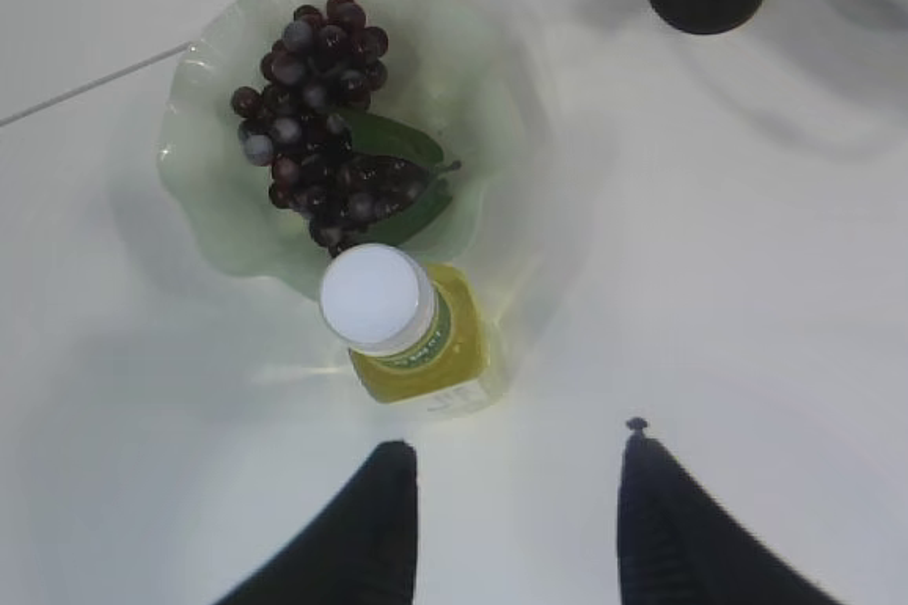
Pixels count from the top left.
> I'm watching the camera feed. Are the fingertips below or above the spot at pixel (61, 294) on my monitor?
below
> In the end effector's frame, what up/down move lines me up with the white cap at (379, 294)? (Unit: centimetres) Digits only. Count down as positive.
3.0
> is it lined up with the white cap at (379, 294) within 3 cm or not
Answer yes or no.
no
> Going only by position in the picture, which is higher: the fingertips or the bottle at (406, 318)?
the bottle at (406, 318)
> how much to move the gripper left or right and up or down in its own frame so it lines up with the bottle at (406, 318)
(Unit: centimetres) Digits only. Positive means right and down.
-3.9, 3.7
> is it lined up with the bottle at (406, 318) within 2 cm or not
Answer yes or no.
no
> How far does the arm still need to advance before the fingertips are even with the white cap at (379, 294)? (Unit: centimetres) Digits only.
16.2
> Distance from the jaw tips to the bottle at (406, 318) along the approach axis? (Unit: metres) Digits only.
0.157
